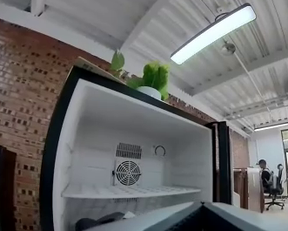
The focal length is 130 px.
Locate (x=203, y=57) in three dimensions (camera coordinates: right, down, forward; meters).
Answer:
(0.936, -1.033, 2.081)

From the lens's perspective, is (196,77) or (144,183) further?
(196,77)

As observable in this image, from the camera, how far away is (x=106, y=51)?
2.106 m

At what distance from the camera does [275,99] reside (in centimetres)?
211.4

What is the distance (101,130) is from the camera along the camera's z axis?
0.440 meters

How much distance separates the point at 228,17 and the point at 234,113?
9.815 ft

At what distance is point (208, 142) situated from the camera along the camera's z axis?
36.8 centimetres

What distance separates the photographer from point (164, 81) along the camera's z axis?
1.531 ft

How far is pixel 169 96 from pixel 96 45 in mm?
1475

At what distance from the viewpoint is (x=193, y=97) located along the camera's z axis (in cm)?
288.0

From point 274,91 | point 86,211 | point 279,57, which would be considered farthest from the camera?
point 274,91

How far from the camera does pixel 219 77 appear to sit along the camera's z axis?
230.5 cm

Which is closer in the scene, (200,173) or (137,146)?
(200,173)

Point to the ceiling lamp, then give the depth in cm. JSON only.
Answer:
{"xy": [213, 32], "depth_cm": 124.1}

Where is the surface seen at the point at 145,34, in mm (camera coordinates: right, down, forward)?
(-45, -1217, 1970)

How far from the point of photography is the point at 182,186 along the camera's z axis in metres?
0.409

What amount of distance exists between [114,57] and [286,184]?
16.599 ft

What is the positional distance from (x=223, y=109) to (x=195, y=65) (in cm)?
184.3
